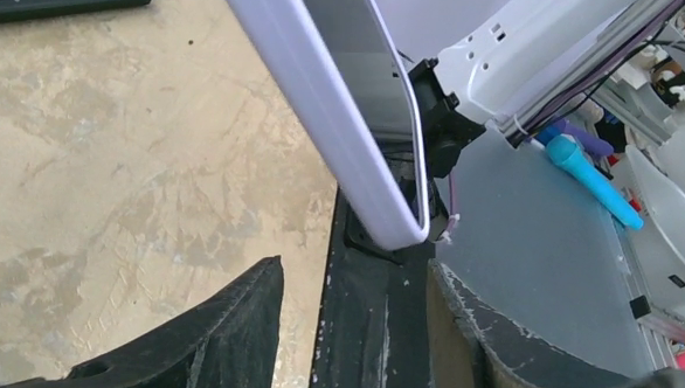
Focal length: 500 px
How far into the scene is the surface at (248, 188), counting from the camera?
Estimated at 46.2 centimeters.
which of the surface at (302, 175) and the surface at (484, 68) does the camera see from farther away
That would be the surface at (302, 175).
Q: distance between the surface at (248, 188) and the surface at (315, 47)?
approx 37.9 centimeters
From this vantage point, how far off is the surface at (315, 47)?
Approximately 9.2 centimeters.
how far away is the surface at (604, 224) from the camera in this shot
84.1 centimeters, roughly.
